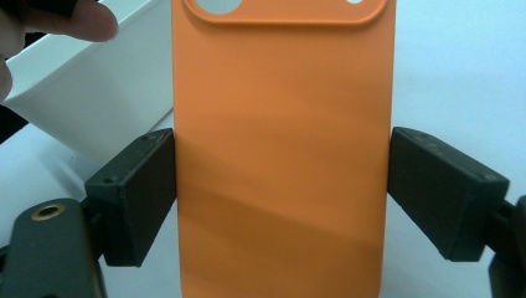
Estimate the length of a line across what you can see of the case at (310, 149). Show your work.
Real size ≈ 7.1 cm
Edge pixels: (176, 149), (388, 149)
Apparent size = 388 - 176 = 212 px
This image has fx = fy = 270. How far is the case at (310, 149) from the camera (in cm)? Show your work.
Depth = focal length × real size / apparent size = 270 × 7.1 / 212 = 9.0 cm
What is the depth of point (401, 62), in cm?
22.8
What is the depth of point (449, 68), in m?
0.21
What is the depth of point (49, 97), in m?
0.19
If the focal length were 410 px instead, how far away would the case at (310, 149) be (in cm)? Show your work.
Depth = focal length × real size / apparent size = 410 × 7.1 / 212 = 13.7 cm
